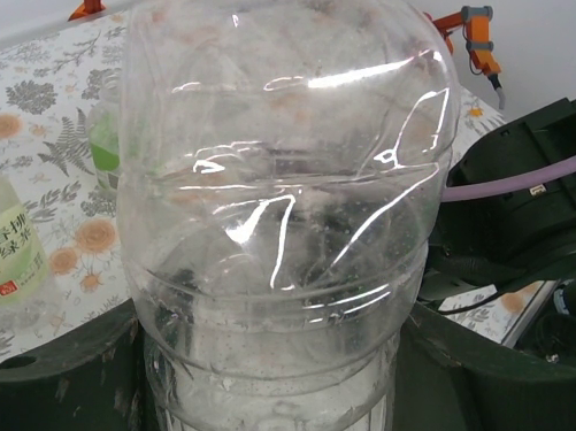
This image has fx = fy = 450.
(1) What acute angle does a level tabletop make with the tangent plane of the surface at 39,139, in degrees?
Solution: 0
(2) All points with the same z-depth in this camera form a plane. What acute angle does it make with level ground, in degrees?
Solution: 36
